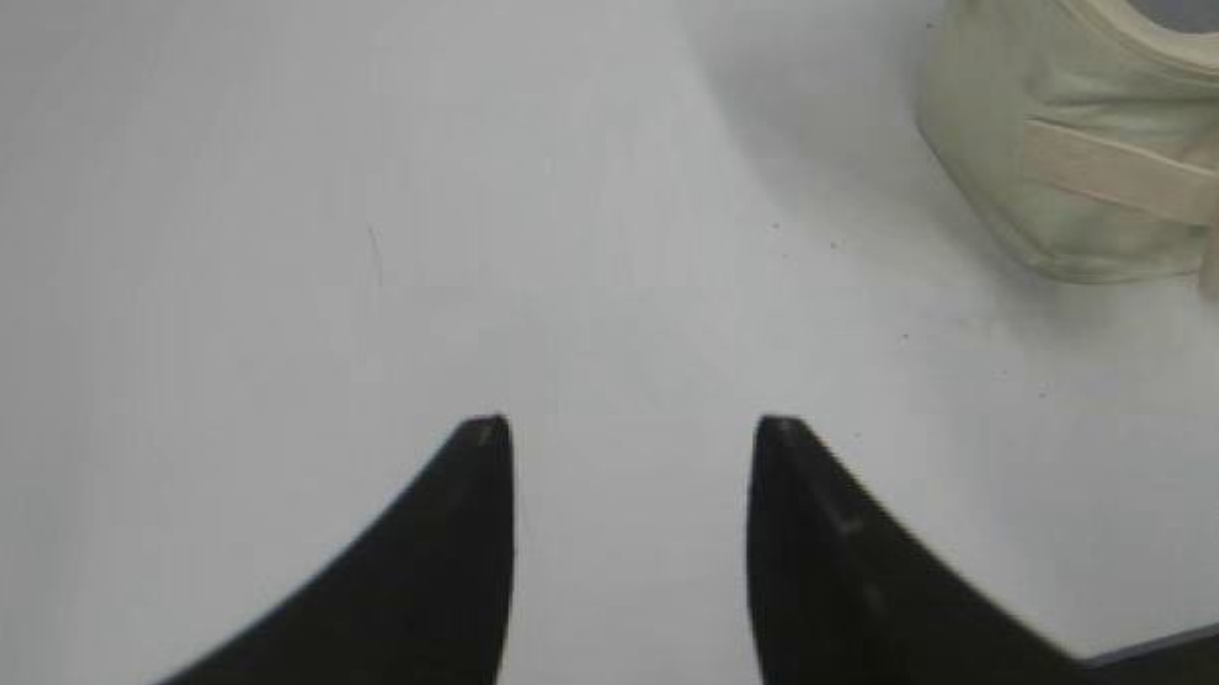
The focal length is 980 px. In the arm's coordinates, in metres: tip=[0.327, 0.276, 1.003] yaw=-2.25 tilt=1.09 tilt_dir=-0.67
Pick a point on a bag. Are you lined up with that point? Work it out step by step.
Bag: pixel (1087, 55)
Spot straight below the gripper: below the image
Offset right in the image ~ 0.163 m
Offset up in the image ~ 0.228 m
Image right, in the arm's axes = (cos(yaw), sin(yaw)) = (cos(-2.25), sin(-2.25)) = (-0.628, -0.778)
Image up, in the arm's axes = (-sin(yaw), cos(yaw)) = (0.778, -0.628)
Move = offset right * image right + offset up * image up = 0.163 * (-0.628, -0.778) + 0.228 * (0.778, -0.628) = (0.075, -0.270) m
Target = tip + move = (0.327, 0.276) + (0.075, -0.270) = (0.402, 0.006) m
Length of the move = sqrt(0.075**2 + (-0.270)**2) = 0.280 m
Lined up (within 0.02 m)? 0.280 >= 0.02, so no
